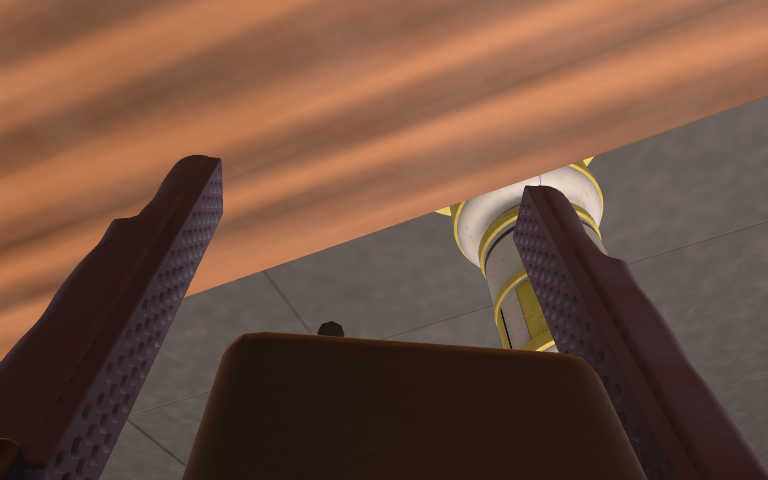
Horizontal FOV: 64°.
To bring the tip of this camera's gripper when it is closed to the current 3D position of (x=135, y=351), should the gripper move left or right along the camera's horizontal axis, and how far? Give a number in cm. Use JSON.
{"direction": "left", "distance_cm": 3.8}

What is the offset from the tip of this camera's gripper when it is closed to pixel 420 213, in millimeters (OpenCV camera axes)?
(22, -2, 149)

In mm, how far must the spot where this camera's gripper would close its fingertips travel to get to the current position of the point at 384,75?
114

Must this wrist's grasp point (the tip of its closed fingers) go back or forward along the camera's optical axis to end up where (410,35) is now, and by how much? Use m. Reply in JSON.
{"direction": "forward", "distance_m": 0.086}

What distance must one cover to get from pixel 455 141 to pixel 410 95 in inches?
1.30

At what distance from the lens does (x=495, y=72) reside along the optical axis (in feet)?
0.879

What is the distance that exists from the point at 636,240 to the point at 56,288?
4.026ft

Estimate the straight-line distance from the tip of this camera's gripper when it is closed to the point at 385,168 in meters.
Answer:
0.132

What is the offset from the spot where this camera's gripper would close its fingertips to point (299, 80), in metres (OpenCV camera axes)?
(-0.033, -0.058, 0.097)

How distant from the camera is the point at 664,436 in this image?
0.090 metres

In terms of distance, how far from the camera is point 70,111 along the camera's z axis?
0.268m

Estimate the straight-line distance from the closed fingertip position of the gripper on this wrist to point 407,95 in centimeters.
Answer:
11.8

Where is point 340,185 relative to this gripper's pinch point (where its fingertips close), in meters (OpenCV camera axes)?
(-0.018, -0.016, 0.134)

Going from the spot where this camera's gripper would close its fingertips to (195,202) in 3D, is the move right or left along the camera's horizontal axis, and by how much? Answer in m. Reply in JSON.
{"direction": "left", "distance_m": 0.039}

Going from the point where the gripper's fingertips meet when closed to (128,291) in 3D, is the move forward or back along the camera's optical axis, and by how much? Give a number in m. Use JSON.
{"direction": "back", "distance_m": 0.062}

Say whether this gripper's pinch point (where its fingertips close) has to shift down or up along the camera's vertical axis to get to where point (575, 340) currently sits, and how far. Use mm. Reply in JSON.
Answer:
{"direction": "down", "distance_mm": 31}

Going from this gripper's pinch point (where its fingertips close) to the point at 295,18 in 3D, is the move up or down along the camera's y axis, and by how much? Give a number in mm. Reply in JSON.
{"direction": "up", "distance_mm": 78}

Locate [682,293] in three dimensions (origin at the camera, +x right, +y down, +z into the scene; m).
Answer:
(0.703, 0.126, 1.448)

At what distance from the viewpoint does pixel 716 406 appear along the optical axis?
0.313 feet

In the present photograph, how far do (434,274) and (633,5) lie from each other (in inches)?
44.15
